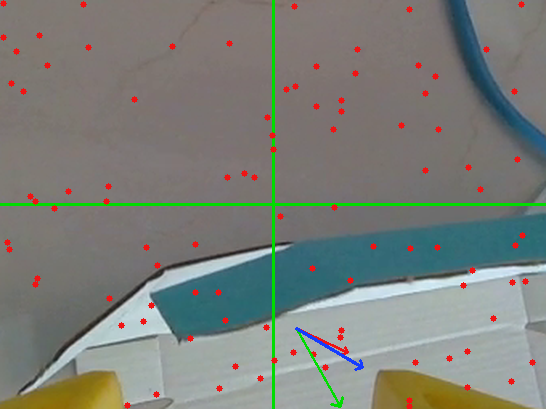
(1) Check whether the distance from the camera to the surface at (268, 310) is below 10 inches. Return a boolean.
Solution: True
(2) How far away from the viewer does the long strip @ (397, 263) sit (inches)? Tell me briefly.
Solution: About 5.5 inches from the camera.
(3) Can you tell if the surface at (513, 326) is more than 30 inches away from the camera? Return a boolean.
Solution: False
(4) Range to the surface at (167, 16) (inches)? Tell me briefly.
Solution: Depth: 11.0 inches.
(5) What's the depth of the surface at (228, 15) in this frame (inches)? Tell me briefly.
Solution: 11.5 inches, roughly.
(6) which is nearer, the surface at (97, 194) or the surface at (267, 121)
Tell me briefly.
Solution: Should be the surface at (97, 194).
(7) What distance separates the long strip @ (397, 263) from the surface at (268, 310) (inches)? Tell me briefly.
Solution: Straight line: 1.3 inches.
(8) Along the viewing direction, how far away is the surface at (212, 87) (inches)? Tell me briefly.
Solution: 11.2 inches or so.
